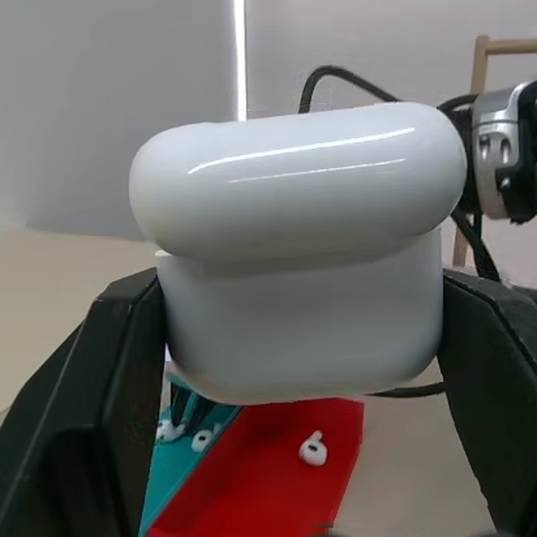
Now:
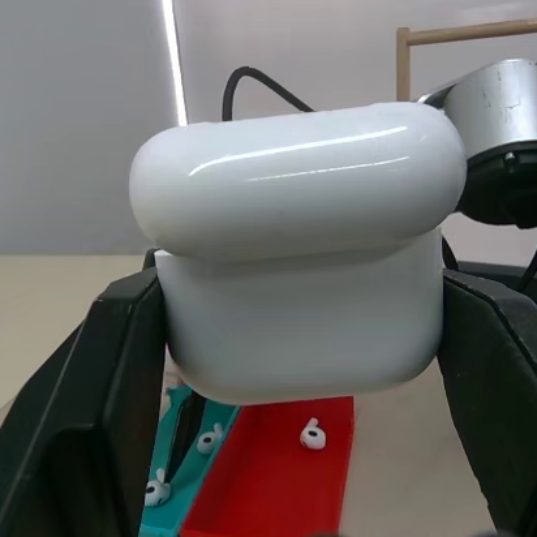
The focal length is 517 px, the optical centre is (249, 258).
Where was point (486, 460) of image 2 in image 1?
on the gripper
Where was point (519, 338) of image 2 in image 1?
on the gripper
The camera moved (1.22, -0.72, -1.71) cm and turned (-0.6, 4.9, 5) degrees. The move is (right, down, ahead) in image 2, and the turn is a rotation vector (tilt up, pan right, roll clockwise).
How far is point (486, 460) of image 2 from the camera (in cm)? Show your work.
Match in image 1: it moves with the camera, so can't triangulate
Depth by eye: about 7.6 cm
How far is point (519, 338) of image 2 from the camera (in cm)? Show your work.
Match in image 1: it moves with the camera, so can't triangulate
Depth by eye: about 7.0 cm
